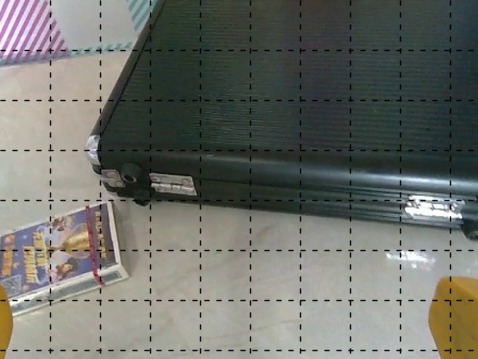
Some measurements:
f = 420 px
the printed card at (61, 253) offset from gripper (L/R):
left by 10.8 cm
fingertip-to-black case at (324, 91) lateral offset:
right by 7.7 cm
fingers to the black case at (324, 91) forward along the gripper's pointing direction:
21.8 cm
